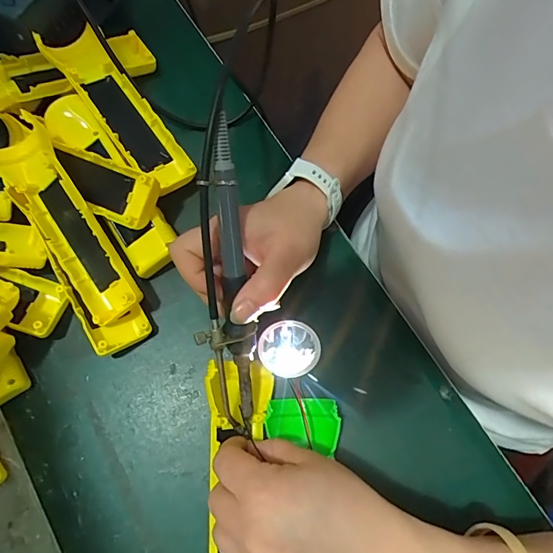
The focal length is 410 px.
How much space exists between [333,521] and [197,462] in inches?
5.05

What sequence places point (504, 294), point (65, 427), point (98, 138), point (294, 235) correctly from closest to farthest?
point (504, 294) → point (294, 235) → point (65, 427) → point (98, 138)

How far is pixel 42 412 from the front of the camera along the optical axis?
12.07 inches

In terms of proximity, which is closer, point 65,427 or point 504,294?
point 504,294

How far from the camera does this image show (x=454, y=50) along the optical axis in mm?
230

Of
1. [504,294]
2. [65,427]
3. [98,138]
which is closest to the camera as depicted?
[504,294]

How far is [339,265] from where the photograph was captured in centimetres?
33.5

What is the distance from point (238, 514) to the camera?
218 mm

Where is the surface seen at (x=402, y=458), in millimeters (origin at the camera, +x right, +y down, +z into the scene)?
(93, 135, 302)

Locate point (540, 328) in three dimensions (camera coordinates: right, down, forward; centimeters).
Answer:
(12.7, 2.5, 19.6)

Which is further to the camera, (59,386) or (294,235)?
(59,386)

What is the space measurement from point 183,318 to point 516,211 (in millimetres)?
239

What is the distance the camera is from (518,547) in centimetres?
22.3

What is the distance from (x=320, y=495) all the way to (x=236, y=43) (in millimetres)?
691

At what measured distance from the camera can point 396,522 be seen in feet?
0.709

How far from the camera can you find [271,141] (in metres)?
0.376

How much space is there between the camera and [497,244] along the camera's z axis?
0.208 metres

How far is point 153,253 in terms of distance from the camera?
315 mm

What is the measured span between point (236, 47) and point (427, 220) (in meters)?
0.591

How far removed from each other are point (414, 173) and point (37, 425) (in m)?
0.319

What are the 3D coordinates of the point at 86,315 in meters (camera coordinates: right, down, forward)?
(-0.143, 0.030, 0.308)

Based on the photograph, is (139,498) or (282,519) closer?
(282,519)

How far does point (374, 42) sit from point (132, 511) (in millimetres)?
424
